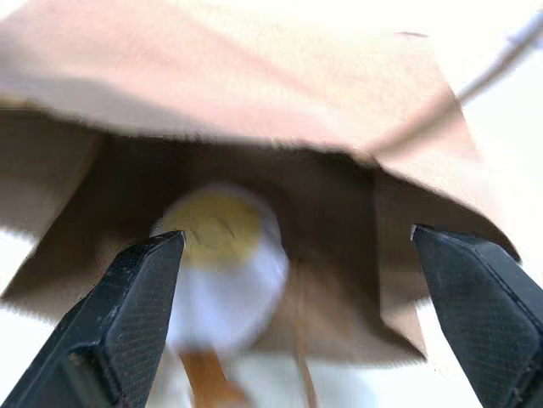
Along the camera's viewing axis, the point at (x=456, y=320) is 8 centimeters out.
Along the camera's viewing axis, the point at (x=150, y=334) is 7 centimeters out.
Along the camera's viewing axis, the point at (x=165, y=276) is 9 centimeters out.
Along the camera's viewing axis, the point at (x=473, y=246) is 8 centimeters out.
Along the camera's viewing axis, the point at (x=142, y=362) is 7 centimeters out.
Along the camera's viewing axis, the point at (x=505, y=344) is 6 centimeters out.
